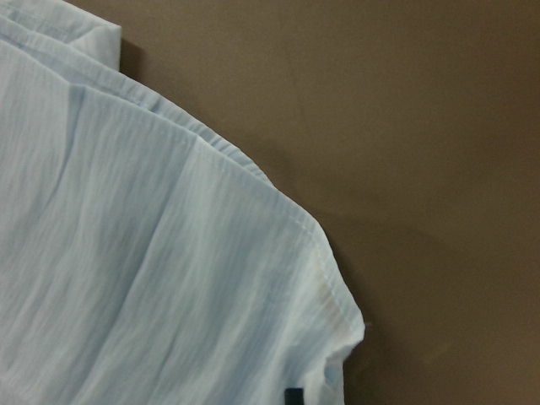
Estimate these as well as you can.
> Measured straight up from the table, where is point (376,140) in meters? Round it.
0.00 metres.
